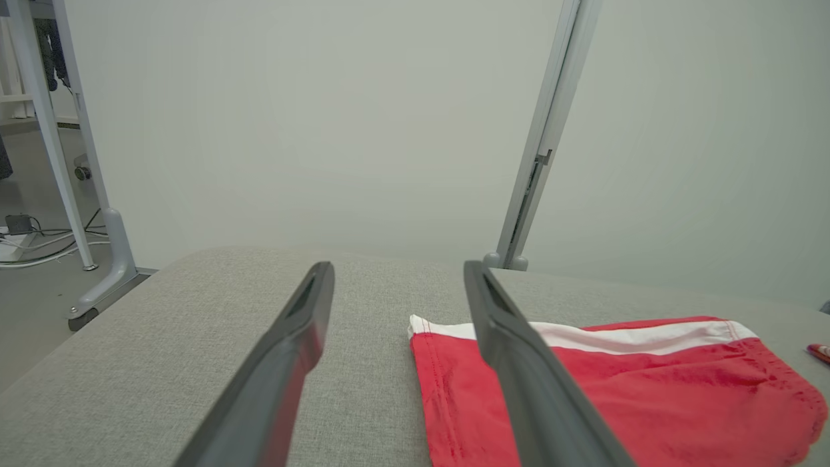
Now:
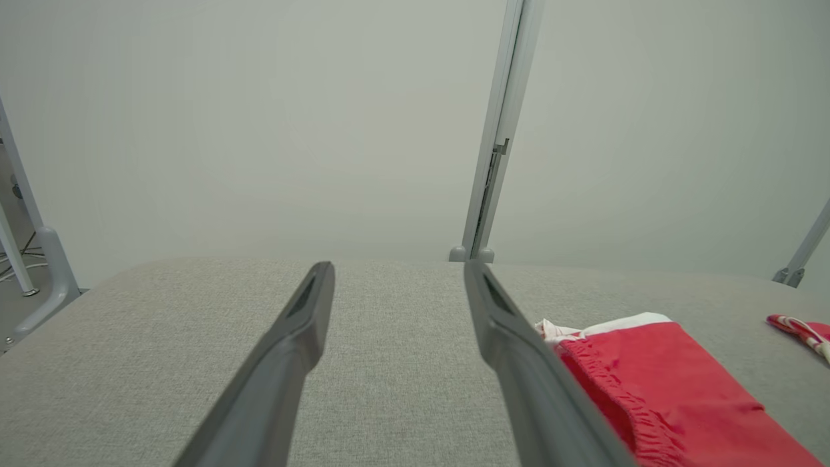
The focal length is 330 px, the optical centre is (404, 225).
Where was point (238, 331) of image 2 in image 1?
hidden
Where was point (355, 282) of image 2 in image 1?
[400, 280]
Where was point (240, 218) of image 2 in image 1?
[287, 211]
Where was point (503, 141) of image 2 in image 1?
[546, 152]
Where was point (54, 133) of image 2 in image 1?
[128, 124]
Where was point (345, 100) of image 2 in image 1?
[393, 105]
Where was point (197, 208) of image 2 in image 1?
[249, 200]
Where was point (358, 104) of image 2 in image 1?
[405, 110]
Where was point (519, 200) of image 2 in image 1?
[557, 211]
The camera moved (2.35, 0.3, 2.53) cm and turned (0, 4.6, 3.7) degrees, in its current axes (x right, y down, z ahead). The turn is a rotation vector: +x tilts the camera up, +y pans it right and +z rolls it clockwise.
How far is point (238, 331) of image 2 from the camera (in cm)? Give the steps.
Match in image 1: hidden, so can't triangulate
Depth: about 28.9 cm
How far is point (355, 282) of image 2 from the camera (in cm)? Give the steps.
Match in image 1: (400, 280)
Lens distortion: small
With the camera's turn undone = (400, 280) rotated by (0, -4.6, -3.7) degrees = (377, 281)
Disparity in x = 377 - 355 = 22 px
Pixels from centre = 377 - 404 = -27 px
Depth = (focal length * move right - pixels from centre * move ahead) / disparity = (330 * 2.35 - (-27) * 2.53) / 22 = (775.5 - (-68.31)) / 22 = 843.81 / 22 = 38.4 cm
